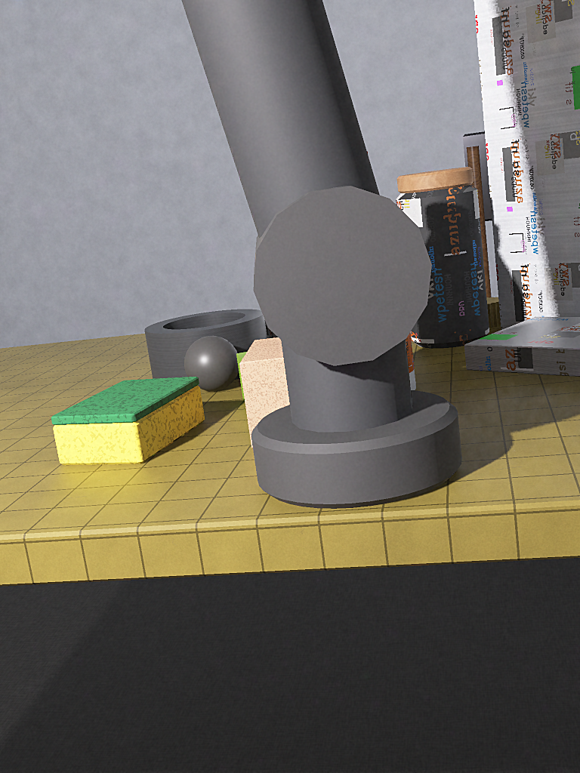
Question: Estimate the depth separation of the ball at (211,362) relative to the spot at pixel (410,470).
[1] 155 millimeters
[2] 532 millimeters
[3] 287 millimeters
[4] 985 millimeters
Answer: 3

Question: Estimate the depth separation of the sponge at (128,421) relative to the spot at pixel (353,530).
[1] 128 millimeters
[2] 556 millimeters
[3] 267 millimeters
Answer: 1

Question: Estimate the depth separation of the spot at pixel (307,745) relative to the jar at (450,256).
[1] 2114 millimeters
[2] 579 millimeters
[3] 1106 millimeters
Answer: 2

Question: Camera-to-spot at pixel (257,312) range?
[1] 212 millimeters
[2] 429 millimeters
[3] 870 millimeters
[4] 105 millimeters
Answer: 3

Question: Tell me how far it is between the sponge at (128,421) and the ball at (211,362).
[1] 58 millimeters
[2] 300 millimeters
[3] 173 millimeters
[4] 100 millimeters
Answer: 3

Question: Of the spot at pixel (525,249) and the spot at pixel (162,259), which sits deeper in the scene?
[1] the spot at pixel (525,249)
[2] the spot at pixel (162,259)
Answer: 2

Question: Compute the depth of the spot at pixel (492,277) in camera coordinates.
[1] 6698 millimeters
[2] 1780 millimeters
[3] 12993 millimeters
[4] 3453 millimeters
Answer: 4

